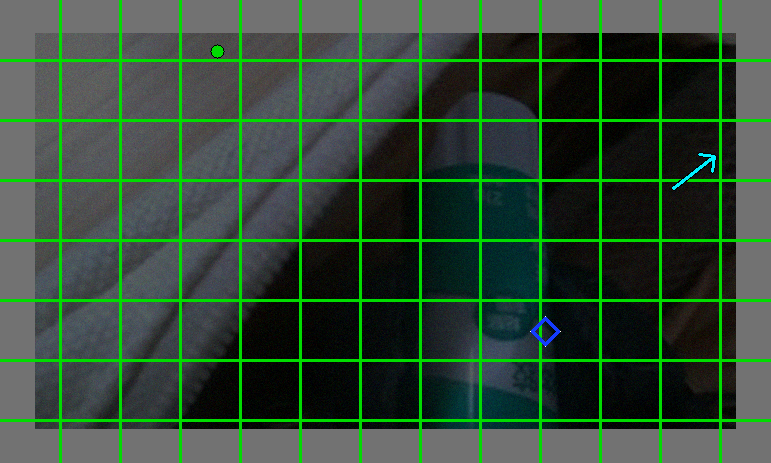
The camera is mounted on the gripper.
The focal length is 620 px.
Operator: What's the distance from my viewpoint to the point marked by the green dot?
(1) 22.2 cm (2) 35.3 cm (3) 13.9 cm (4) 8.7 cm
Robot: (1)
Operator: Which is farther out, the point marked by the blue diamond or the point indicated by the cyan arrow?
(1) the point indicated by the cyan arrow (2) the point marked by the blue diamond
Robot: (1)
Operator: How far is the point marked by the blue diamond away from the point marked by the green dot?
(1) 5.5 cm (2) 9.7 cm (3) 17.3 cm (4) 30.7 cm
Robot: (3)
